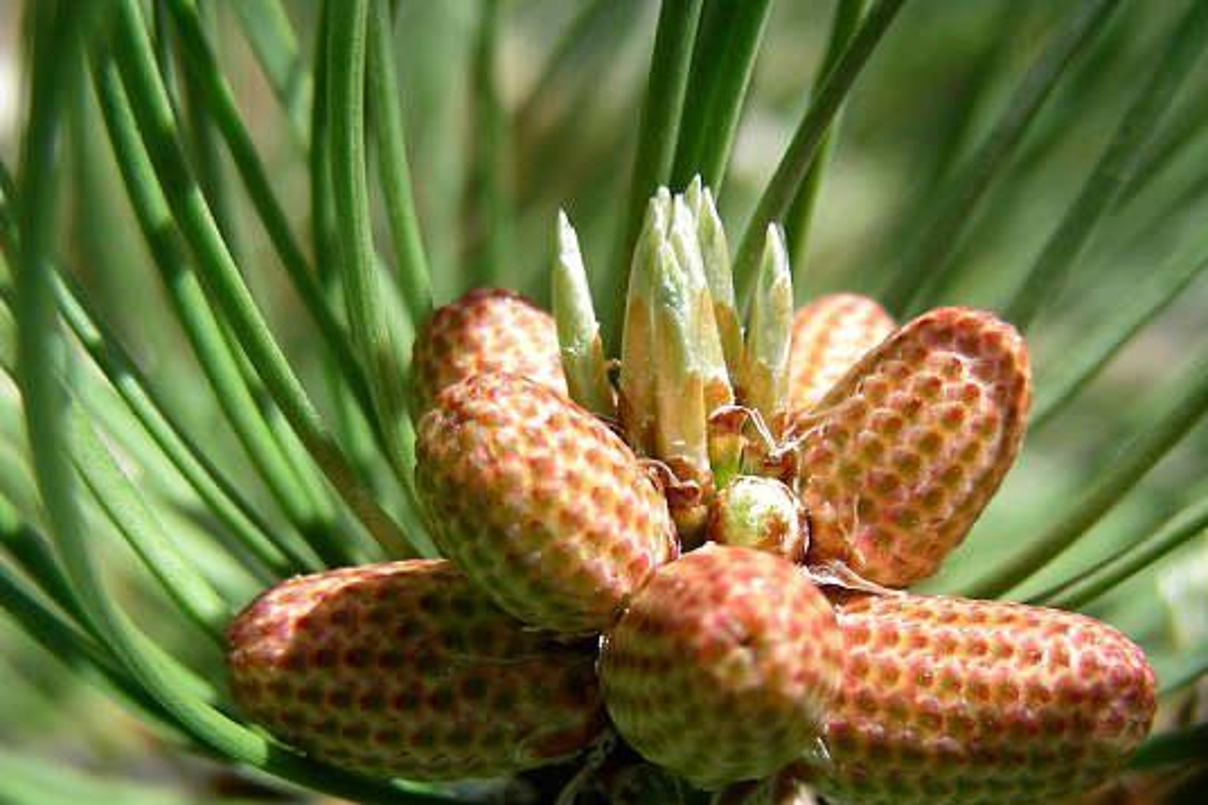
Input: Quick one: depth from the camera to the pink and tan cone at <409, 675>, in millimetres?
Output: 112 mm.
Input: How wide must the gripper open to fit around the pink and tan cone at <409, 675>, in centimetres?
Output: 1.0 cm.
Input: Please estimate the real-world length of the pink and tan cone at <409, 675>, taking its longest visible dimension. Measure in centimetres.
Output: 1.7 cm.
